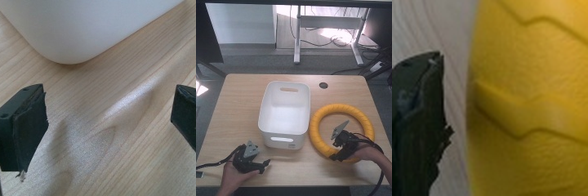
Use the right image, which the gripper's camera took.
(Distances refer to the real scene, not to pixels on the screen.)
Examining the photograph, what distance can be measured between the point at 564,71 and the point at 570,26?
0.034 feet

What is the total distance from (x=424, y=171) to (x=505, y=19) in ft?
0.12

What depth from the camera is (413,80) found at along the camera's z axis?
86mm

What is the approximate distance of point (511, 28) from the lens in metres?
0.09

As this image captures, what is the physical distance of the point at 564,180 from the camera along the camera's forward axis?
91 mm

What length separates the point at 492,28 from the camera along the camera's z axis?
9.5cm

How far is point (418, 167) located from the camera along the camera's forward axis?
0.08 meters

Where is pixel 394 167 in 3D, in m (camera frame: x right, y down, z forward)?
(-0.016, 0.011, 0.071)

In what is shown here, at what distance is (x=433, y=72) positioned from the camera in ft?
0.30

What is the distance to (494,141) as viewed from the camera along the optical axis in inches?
3.72

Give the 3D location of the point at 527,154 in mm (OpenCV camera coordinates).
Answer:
(9, 12, 92)

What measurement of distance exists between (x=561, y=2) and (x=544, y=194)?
43mm

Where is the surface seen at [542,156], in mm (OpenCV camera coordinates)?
(12, 13, 91)

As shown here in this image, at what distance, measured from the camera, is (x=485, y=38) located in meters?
0.10

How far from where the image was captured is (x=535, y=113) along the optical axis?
0.298 ft
